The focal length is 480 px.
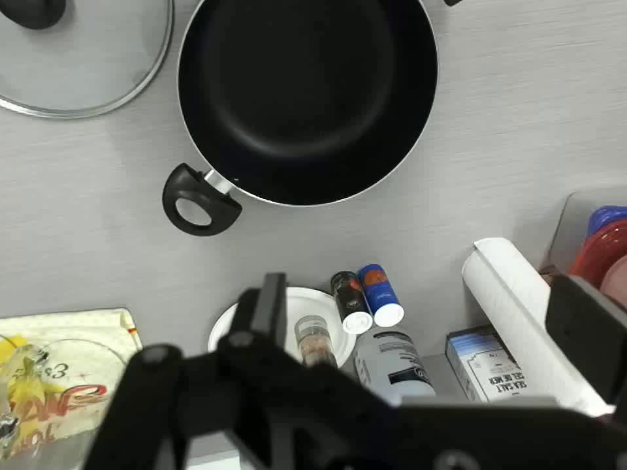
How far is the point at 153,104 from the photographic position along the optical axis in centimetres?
52.7

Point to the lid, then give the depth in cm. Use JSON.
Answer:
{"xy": [90, 71], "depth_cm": 50.1}

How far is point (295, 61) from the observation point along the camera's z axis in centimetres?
50.9

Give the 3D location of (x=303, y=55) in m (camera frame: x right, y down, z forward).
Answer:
(-0.010, -0.190, 0.507)

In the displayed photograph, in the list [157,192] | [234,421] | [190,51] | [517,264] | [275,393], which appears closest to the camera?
[275,393]

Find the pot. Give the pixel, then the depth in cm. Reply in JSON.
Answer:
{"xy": [308, 98], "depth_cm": 53.1}

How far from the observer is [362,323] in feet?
2.000

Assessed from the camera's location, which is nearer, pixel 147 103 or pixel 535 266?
pixel 147 103

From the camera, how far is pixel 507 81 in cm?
56.0

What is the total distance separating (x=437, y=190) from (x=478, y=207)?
0.069 metres

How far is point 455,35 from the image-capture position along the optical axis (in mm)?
524

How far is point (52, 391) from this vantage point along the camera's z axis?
0.684 metres

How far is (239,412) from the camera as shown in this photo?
0.116 meters

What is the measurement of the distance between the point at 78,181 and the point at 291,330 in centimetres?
33.7

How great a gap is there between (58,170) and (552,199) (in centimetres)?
63.4

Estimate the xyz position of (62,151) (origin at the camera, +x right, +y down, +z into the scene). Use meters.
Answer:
(-0.279, -0.093, 0.541)

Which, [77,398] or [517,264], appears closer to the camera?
[517,264]

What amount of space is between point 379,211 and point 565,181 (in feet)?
0.854

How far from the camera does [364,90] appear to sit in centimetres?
53.0
